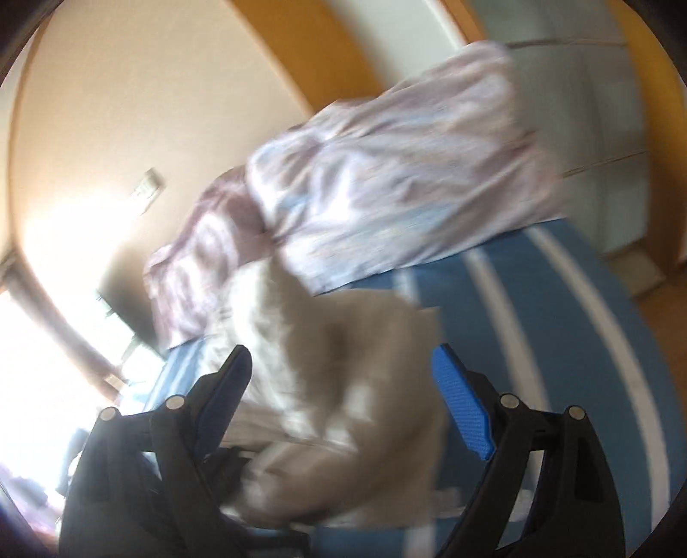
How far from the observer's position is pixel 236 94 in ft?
1.49

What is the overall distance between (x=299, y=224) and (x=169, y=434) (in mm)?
495

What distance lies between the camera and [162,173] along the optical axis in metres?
0.61

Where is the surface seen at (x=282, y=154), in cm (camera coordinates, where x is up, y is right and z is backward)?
(23.5, -11.1, -44.2)

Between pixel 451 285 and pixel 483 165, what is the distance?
0.646ft

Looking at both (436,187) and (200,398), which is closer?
(200,398)

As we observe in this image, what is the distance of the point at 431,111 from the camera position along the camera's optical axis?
333 mm

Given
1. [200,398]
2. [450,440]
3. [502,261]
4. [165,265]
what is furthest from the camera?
[165,265]

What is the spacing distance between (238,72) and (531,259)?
688 mm

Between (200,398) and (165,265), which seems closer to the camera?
(200,398)

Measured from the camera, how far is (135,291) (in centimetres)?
105.2

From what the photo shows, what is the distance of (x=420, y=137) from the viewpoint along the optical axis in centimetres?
34.4

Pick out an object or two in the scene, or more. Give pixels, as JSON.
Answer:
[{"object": "jacket", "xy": [344, 386]}]

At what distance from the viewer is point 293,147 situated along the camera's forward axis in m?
0.43

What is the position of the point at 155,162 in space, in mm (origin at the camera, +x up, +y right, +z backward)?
(356, -564, -588)

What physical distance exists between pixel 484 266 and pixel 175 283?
78.5 centimetres

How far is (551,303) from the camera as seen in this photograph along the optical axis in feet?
0.85

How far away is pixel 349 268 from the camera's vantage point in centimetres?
48.2
